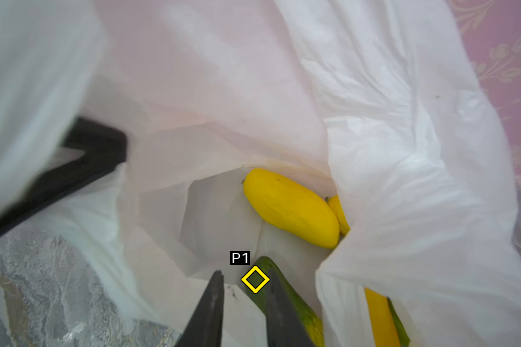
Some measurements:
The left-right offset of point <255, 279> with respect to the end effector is 0.013 metres right.
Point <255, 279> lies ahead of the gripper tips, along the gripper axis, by 0.070 metres.
